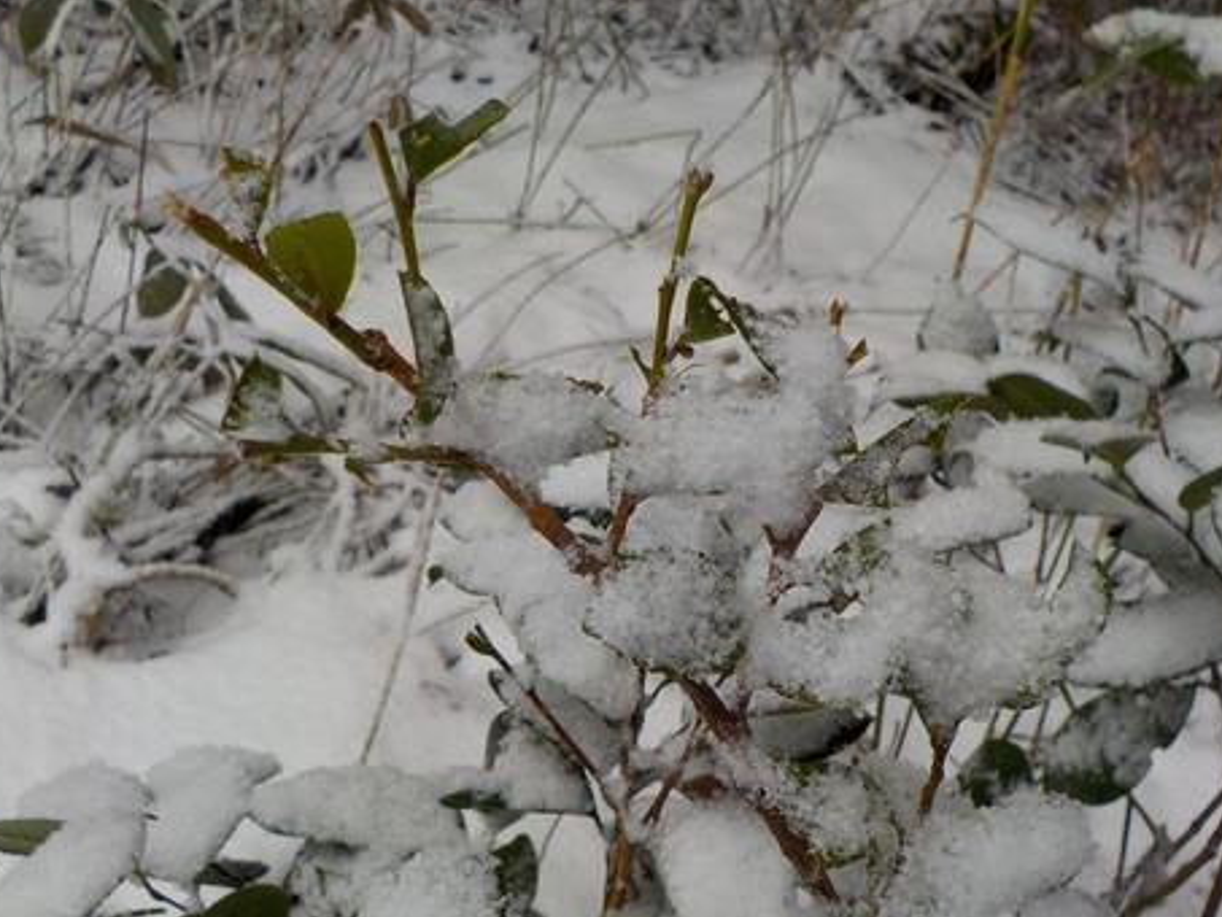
By my estimate, the green leaf at 430,346 is 44.8 centimeters from the camera.
